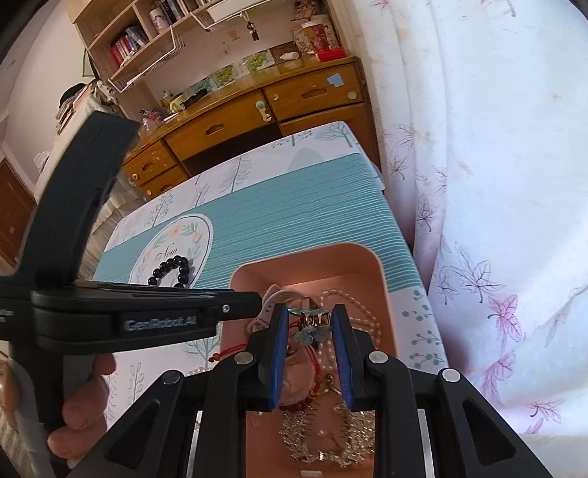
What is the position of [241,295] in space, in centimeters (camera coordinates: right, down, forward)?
(-3.5, 3.7, 15.5)

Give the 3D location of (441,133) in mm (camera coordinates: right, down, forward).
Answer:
(242, -182, 321)

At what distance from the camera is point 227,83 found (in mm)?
1179

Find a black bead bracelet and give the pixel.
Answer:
(171,270)

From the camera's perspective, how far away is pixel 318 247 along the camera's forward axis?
0.194 metres

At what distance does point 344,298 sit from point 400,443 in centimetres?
16.7

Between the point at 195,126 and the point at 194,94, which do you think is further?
the point at 194,94

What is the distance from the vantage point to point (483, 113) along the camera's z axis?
0.142 metres

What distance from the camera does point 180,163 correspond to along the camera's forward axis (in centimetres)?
100.8

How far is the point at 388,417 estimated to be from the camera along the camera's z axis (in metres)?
0.047

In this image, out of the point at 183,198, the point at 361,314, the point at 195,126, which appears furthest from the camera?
the point at 195,126

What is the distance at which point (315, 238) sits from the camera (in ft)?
0.863

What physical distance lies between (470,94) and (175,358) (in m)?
0.408

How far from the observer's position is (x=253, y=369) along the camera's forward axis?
7.3 centimetres

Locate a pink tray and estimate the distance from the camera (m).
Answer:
(376, 266), 0.177 m

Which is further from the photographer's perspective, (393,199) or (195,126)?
(195,126)

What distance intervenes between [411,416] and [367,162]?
1.083 feet

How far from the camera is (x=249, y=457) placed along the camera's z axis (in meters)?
0.132

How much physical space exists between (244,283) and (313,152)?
264 mm
